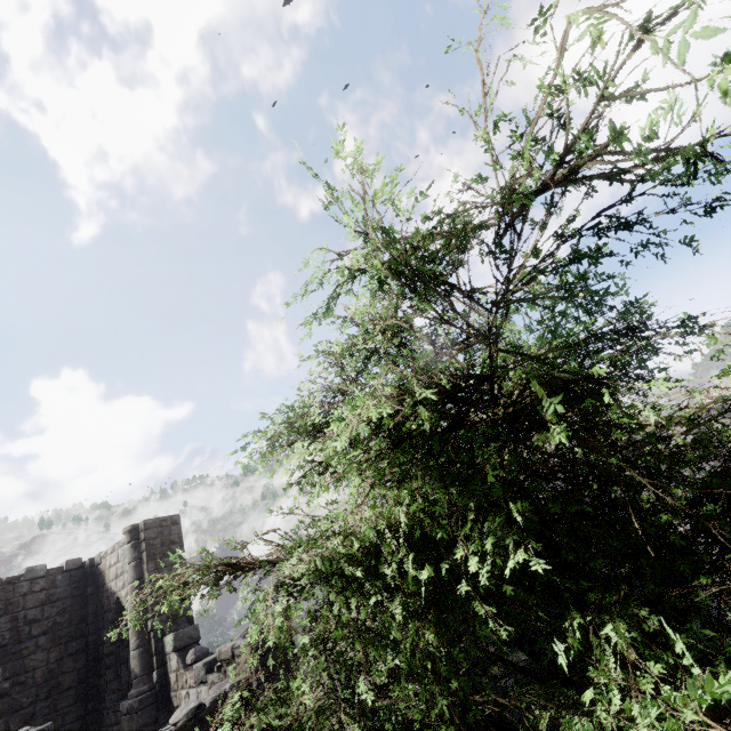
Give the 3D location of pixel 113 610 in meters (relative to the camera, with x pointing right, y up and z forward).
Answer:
(-9.18, -8.93, 13.32)

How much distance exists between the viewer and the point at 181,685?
10.4 m

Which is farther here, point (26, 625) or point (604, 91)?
point (26, 625)

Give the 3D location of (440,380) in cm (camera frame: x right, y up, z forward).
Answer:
(53, -11, 260)

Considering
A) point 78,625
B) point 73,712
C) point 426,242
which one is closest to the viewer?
point 426,242

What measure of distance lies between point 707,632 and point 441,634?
192 cm

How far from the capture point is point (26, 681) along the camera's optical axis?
12.2m

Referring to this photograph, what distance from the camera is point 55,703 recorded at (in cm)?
1237

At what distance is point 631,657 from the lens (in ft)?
8.20

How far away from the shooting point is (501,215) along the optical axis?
198 centimetres

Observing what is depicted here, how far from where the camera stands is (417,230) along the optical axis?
200cm

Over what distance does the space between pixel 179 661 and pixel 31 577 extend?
292 inches

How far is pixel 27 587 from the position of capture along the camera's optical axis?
13250 millimetres

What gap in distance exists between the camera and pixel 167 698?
35.0ft

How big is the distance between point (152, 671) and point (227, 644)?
402 cm

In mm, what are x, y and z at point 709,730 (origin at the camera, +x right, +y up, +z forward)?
(1663, -1762, 1765)

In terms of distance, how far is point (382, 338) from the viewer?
432cm

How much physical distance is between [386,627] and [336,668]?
305 centimetres

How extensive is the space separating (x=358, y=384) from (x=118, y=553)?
14.3m

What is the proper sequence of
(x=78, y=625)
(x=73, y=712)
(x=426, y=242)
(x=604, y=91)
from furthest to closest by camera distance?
(x=78, y=625), (x=73, y=712), (x=426, y=242), (x=604, y=91)

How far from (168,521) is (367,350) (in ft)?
39.8

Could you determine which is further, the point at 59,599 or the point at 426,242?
the point at 59,599
